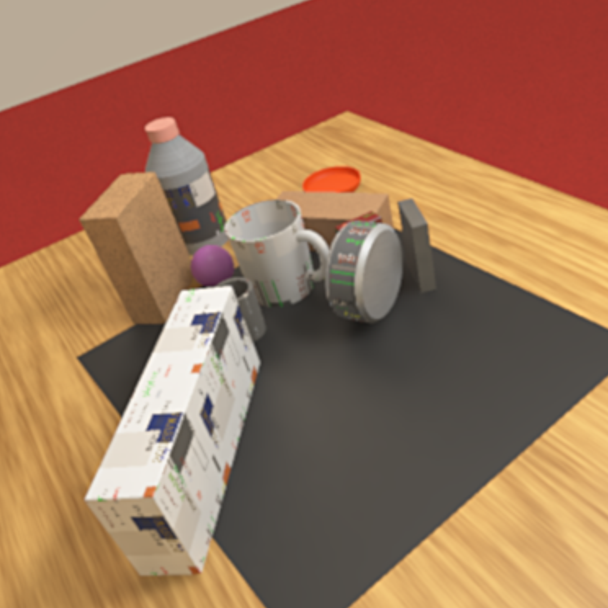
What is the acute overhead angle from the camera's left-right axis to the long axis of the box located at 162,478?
82°
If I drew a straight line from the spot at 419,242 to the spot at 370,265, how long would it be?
58 mm
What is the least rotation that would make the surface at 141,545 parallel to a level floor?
90°
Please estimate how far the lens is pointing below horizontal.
36°
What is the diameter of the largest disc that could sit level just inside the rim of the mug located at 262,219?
68 mm
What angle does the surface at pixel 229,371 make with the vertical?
0°
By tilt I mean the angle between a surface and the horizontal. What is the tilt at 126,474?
0°
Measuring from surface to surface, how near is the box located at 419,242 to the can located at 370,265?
9 mm
